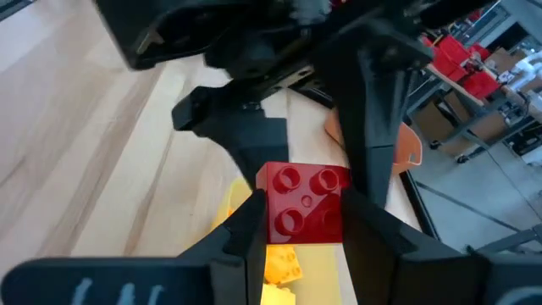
Measured from the camera, the farther of pixel 51,246 and pixel 269,100 is pixel 269,100.
Measured from the camera, the farther of pixel 183,234 and pixel 438,67 is pixel 438,67.
Measured from the camera, the farther of pixel 402,232 and pixel 233,31 is pixel 233,31.
The distance from the camera to pixel 513,246 is 2.155 metres.
Between pixel 438,67 and pixel 269,100, the distance is 2.560 metres.
